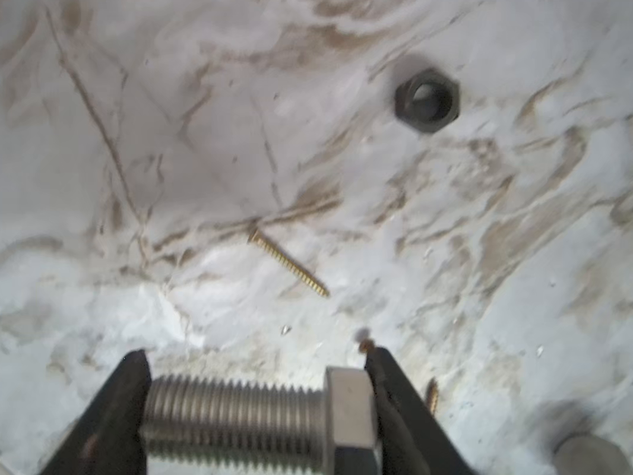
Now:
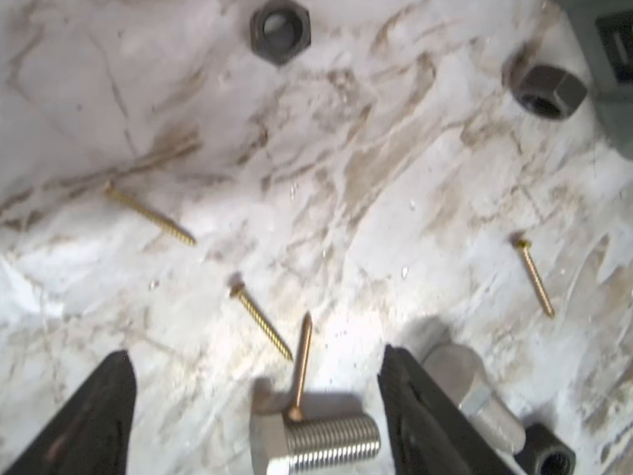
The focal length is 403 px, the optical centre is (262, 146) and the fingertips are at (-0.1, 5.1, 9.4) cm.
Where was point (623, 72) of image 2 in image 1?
out of view
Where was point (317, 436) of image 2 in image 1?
out of view
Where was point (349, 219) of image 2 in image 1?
[483, 289]
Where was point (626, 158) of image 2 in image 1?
out of view
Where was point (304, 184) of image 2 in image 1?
[439, 249]
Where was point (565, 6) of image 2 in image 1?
out of view
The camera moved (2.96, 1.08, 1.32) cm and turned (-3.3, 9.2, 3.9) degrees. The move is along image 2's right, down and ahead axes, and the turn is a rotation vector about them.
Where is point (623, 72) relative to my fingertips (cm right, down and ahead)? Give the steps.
Same point in image 1: out of view, so can't triangulate
Depth ≈ 15.3 cm
Right of the camera ≈ 13.8 cm
Down from the camera ≈ -2.6 cm
From the fingertips = (right, down, depth) - fingertips = (13.8, -2.6, 15.3) - (-0.1, 5.1, 9.4) = (13.9, -7.7, 5.9) cm
Between the fingers? no
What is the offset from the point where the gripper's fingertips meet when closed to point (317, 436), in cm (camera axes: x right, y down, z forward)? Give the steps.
Same point in image 1: out of view, so can't triangulate
Depth ≈ 15.6 cm
Right of the camera ≈ 2.1 cm
Down from the camera ≈ 10.5 cm
From the fingertips = (right, down, depth) - fingertips = (2.1, 10.5, 15.6) - (-0.1, 5.1, 9.4) = (2.2, 5.4, 6.2) cm
Between the fingers? no
